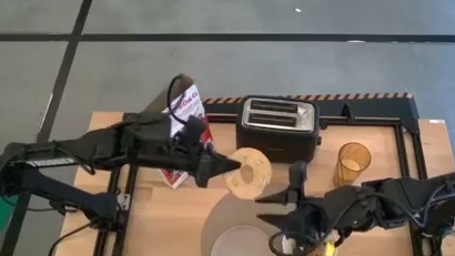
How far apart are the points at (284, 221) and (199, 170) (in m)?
0.187
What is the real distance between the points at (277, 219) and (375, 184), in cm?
19.1
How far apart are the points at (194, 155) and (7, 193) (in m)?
0.395
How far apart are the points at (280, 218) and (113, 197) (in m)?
0.503
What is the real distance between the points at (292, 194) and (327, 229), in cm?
8.8
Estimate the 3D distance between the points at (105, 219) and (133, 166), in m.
0.308
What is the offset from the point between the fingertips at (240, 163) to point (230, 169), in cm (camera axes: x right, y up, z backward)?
-1.9, -1.2, 1.7
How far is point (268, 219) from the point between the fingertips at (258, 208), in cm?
3.0
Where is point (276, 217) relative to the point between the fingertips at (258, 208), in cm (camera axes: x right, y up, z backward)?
3.7, -1.6, 0.8
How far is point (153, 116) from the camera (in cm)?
59.9
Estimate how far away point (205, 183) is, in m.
0.633
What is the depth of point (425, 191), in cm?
59.4
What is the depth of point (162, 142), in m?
0.611
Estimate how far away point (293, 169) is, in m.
0.610
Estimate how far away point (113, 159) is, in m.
0.619
